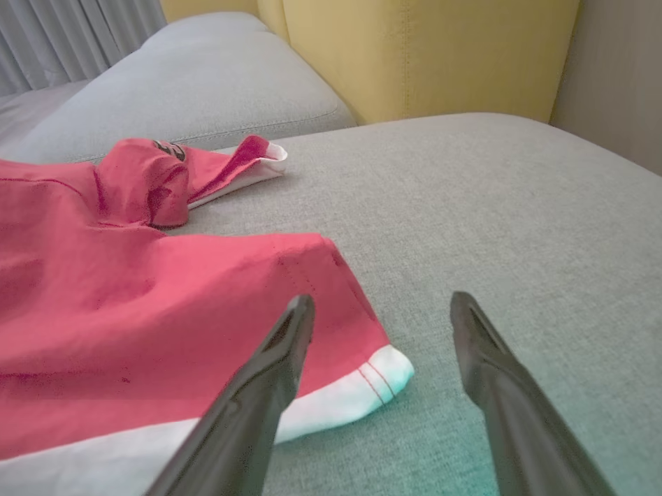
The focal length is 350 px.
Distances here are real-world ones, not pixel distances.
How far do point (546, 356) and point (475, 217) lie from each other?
4.02 inches

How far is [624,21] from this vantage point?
432 millimetres

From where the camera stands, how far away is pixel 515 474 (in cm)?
5.6

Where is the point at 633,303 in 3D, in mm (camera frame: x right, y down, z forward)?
(147, 26, 147)

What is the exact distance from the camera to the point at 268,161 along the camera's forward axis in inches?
10.25

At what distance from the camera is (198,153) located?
276 millimetres

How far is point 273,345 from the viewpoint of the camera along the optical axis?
87 millimetres

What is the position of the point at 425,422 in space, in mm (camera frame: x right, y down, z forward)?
(35, 65, 120)

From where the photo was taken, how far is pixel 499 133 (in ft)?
1.09

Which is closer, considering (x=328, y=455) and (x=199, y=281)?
(x=328, y=455)

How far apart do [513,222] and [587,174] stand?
0.11 meters

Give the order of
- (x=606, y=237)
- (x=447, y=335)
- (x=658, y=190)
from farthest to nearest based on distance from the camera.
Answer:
(x=658, y=190) → (x=606, y=237) → (x=447, y=335)

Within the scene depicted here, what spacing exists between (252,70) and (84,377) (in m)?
0.72

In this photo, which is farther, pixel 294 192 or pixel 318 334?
pixel 294 192

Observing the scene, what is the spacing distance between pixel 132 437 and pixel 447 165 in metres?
0.26

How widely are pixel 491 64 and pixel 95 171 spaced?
0.51 m

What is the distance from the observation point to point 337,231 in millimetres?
211

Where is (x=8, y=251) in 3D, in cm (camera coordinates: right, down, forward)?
(-14.8, 0.2, 17.3)

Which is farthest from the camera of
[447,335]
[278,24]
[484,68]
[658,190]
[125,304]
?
[278,24]

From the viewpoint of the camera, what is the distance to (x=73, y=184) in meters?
0.19

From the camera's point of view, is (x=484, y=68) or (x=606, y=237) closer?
(x=606, y=237)

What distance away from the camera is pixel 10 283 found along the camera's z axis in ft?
0.55
